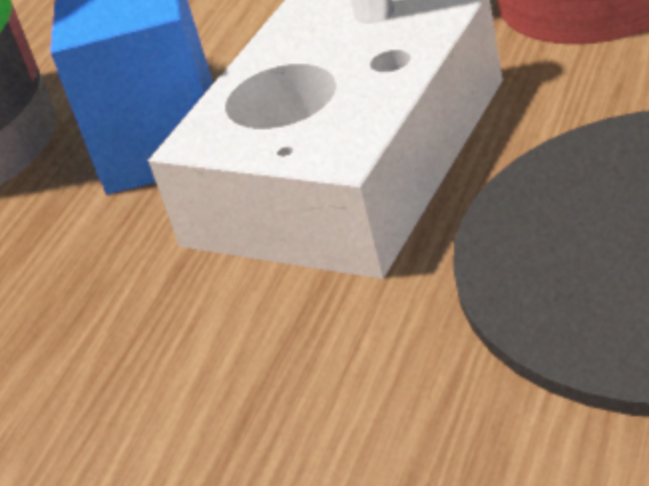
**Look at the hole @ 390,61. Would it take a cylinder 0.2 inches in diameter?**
Yes

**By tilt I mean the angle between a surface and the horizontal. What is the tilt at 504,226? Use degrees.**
Around 0 deg

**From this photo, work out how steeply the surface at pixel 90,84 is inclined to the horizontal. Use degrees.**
Around 90 deg

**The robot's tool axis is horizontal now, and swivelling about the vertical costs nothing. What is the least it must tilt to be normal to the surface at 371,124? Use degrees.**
Around 90 deg

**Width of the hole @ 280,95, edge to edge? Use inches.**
Around 1.1 inches

